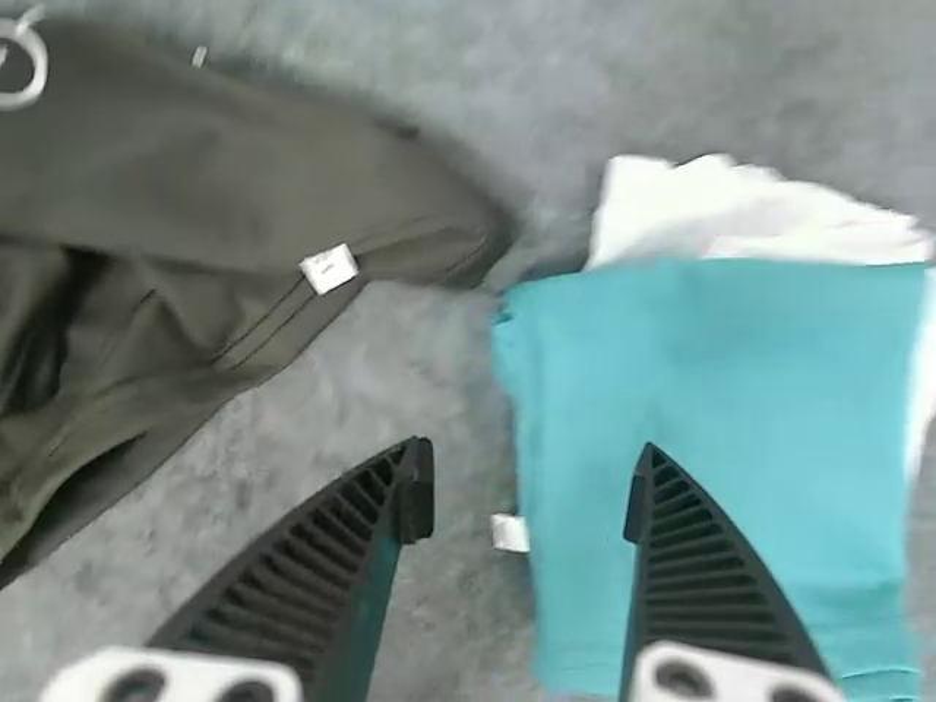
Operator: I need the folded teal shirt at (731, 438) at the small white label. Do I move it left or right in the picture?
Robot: left
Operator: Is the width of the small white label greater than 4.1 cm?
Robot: no
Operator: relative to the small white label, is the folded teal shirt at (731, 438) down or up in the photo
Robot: down
